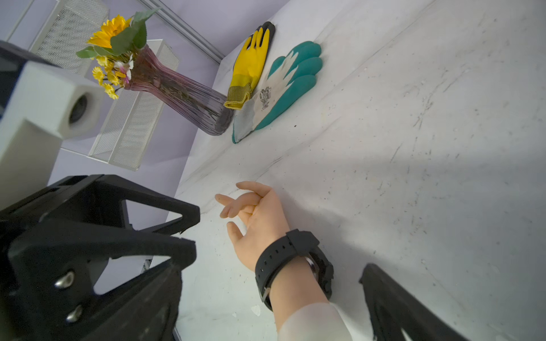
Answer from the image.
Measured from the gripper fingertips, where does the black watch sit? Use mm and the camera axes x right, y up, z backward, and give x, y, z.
(25, -13, -75)
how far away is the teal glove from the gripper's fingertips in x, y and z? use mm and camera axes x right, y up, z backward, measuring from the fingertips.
(35, 183, -219)
